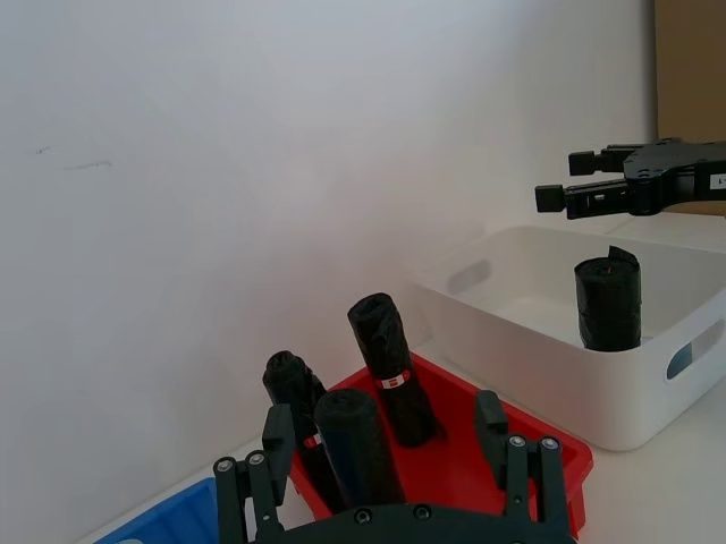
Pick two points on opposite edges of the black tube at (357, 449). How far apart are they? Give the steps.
Real size ≈ 3.8 cm
Opposite edges: (329, 459), (386, 440)
Apparent size = √((386 - 329)² + (459 - 440)²) = 60 px
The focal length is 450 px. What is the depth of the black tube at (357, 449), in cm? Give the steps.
Depth = focal length · real size / apparent size = 450 · 3.8 / 60 = 28.5 cm
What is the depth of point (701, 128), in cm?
70.5
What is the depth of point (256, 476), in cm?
14.7
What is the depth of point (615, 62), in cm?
74.7
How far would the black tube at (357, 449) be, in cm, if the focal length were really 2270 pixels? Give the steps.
Depth = focal length · real size / apparent size = 2270 · 3.8 / 60 = 143.8 cm
